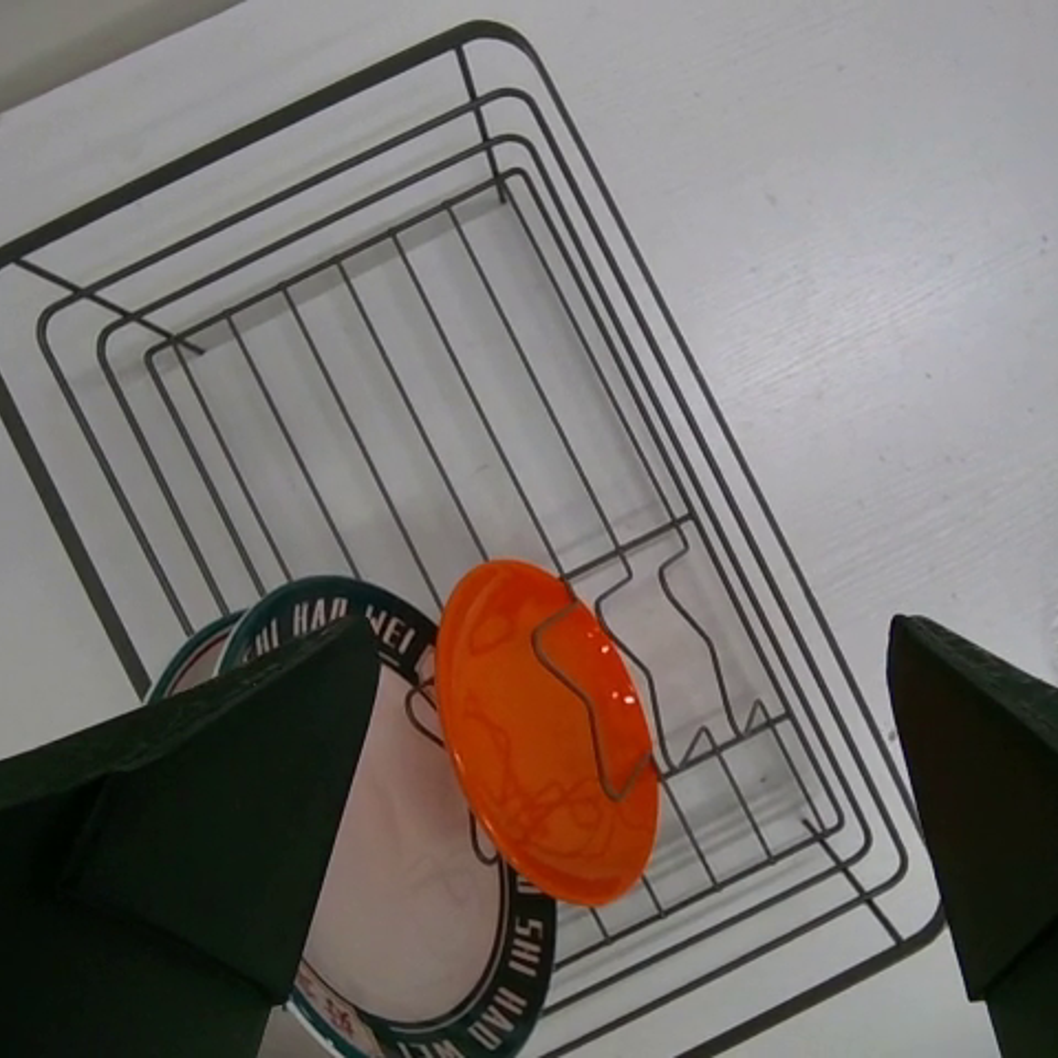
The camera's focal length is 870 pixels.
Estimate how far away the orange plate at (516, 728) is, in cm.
34.7
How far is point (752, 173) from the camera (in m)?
0.447
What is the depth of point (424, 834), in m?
0.354
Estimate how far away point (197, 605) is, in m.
0.440
